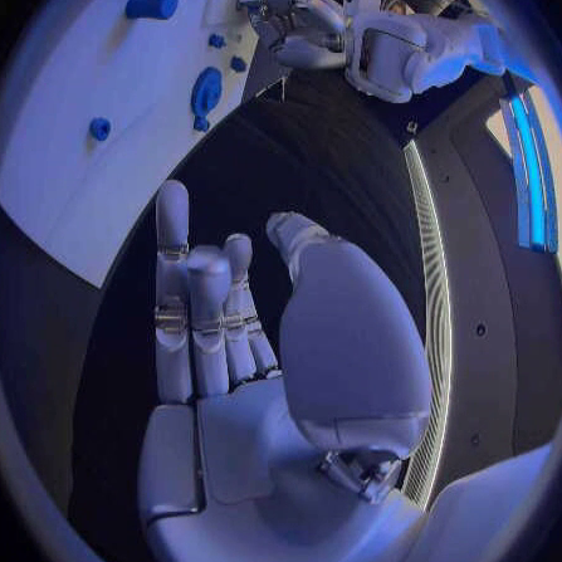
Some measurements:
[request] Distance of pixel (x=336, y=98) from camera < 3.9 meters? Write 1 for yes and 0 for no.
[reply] 1
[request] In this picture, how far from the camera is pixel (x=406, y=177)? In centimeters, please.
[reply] roughly 203.7 centimeters
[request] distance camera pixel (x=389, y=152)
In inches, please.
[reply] roughly 76.5 inches
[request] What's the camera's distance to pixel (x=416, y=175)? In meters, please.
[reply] roughly 1.986 meters
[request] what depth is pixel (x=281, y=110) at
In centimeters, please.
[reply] roughly 117.0 centimeters
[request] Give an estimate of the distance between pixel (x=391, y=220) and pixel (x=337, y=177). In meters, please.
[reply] roughly 0.741 meters
